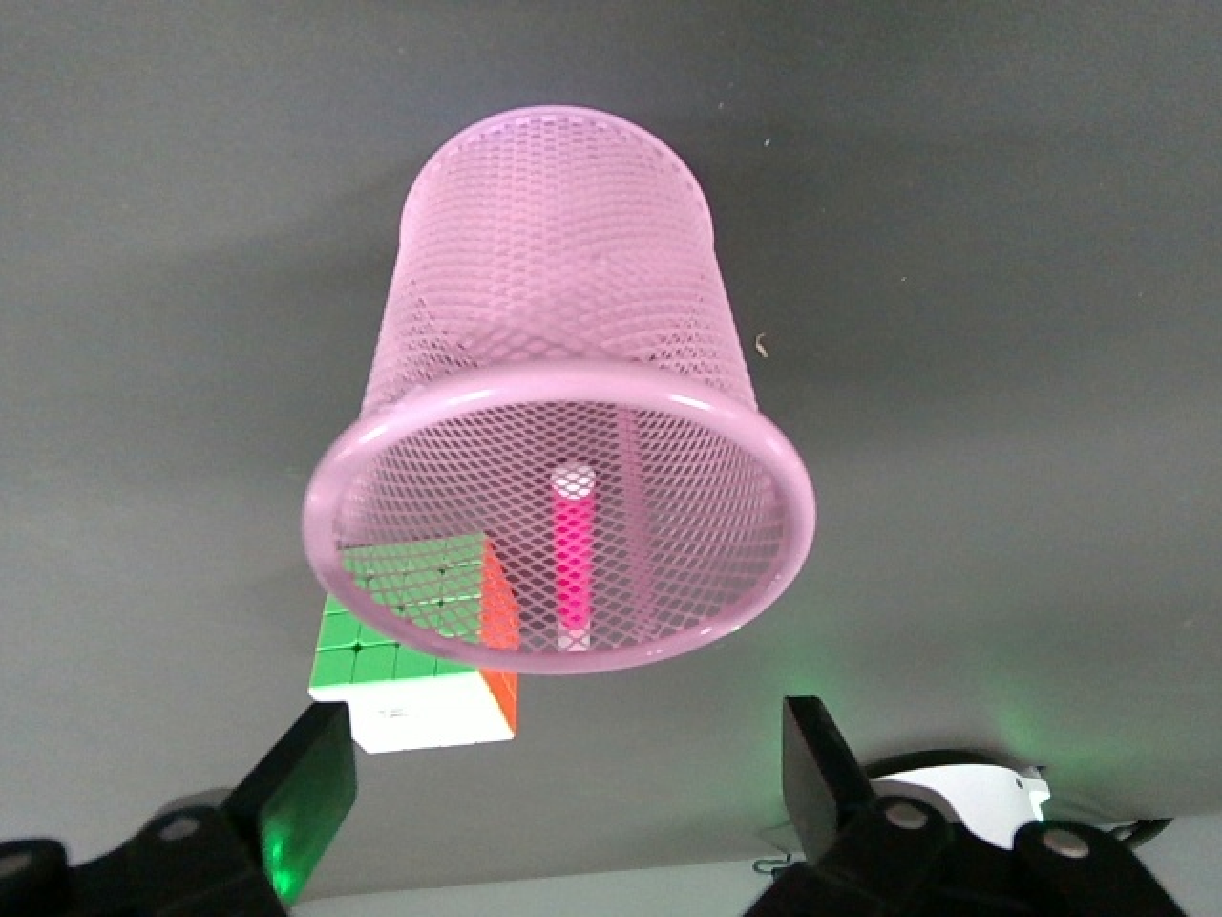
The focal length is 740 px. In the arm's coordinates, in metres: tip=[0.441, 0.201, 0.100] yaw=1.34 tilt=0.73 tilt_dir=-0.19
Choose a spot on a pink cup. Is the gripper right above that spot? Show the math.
Pink cup: at (556, 230)
Where the gripper would land: (568, 415)
Offset right in the picture ≈ 0.004 m
Offset up in the picture ≈ 0.096 m
Picture right, in the arm's axes = (cos(yaw), sin(yaw)) = (cos(1.34), sin(1.34)) = (0.229, 0.973)
Picture up, in the arm's axes = (-sin(yaw), cos(yaw)) = (-0.973, 0.229)
Move = offset right × picture right + offset up × picture up = 0.004 × (0.229, 0.973) + 0.096 × (-0.973, 0.229) = (-0.092, 0.026) m
New position = tip + move = (0.441, 0.201) + (-0.092, 0.026) = (0.349, 0.227) m
Length of the move = √((-0.092)² + 0.026²) = 0.096 m
Lined up (within 0.02 m)? 0.096 ≥ 0.02, so no
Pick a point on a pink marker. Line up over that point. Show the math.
Pink marker: at (569, 554)
Where the gripper would land: (568, 415)
Offset right in the picture ≈ 0.002 m
Offset up in the picture ≈ 0.018 m (measured parallel to the ground, though from here the point appears below the landing spot)
Picture right, in the arm's axes = (cos(yaw), sin(yaw)) = (cos(1.34), sin(1.34)) = (0.229, 0.973)
Picture up, in the arm's axes = (-sin(yaw), cos(yaw)) = (-0.973, 0.229)
Move = offset right × picture right + offset up × picture up = 0.002 × (0.229, 0.973) + 0.018 × (-0.973, 0.229) = (-0.017, 0.006) m
New position = tip + move = (0.441, 0.201) + (-0.017, 0.006) = (0.424, 0.207) m
Length of the move = √((-0.017)² + 0.006²) = 0.018 m
Already lined up (within 0.02 m)? 0.018 < 0.02, so yes
